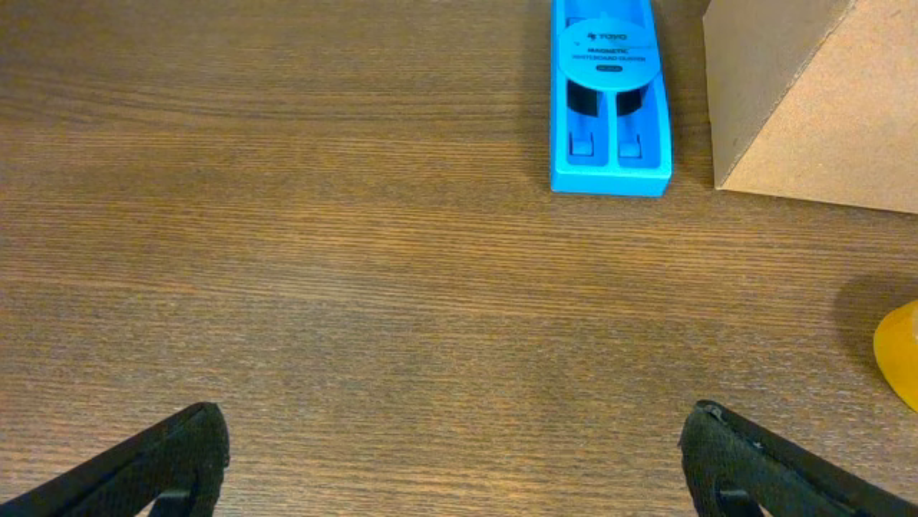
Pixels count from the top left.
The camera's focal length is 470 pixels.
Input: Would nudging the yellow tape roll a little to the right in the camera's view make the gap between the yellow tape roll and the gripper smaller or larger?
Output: larger
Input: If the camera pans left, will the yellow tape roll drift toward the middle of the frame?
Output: no
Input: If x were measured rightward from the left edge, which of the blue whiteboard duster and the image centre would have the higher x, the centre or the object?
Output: the object
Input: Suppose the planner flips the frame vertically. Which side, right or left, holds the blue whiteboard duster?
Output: right
